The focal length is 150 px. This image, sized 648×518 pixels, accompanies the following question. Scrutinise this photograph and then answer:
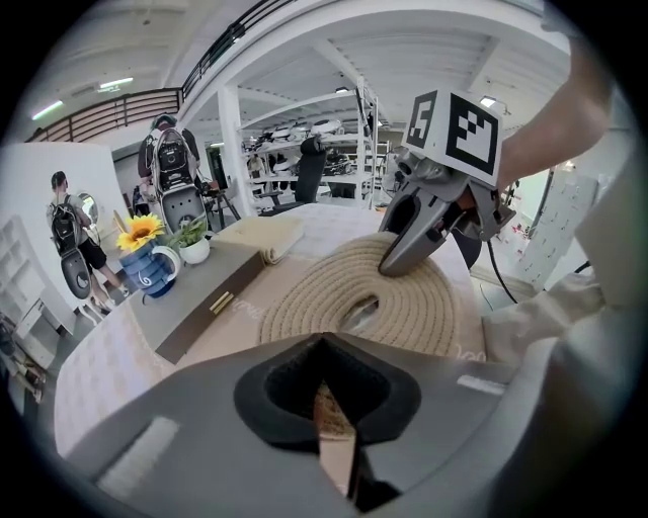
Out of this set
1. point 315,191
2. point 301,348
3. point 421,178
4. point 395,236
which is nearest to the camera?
point 301,348

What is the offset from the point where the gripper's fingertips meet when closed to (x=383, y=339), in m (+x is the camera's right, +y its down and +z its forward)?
(0.047, 0.022, 0.016)

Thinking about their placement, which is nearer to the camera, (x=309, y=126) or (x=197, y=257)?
(x=197, y=257)

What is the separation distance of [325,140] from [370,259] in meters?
1.656

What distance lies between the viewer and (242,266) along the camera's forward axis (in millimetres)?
247

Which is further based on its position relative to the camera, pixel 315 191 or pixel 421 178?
pixel 315 191

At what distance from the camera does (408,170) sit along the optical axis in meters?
0.137

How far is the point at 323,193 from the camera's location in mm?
2431

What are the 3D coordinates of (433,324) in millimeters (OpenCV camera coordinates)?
(109, 66, 124)

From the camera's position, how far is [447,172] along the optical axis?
94mm

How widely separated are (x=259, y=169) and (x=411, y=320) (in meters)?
2.663

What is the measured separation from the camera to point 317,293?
0.149 metres

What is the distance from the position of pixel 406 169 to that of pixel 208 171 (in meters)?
5.360

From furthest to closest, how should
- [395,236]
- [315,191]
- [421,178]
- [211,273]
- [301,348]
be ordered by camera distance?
1. [315,191]
2. [211,273]
3. [395,236]
4. [421,178]
5. [301,348]

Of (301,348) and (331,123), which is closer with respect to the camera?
(301,348)

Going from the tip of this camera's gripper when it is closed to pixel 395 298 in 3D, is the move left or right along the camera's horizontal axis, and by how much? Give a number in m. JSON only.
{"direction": "right", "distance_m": 0.067}

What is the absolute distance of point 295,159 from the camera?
1864mm

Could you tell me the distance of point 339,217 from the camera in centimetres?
55.4

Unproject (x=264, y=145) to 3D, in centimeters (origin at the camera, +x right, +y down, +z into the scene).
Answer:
(-74.9, -145.1, 163.5)

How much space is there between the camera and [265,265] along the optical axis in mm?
307

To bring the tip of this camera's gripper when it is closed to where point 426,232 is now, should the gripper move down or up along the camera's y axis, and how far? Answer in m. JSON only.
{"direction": "up", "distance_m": 0.076}

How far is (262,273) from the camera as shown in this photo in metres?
0.293

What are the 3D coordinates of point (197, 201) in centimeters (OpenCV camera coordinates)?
(-95.8, -42.8, 94.0)

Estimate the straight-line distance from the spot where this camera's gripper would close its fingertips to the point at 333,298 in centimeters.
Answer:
4.0

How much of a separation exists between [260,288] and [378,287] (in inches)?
7.87

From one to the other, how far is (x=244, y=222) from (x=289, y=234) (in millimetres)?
176

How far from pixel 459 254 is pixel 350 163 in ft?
5.869
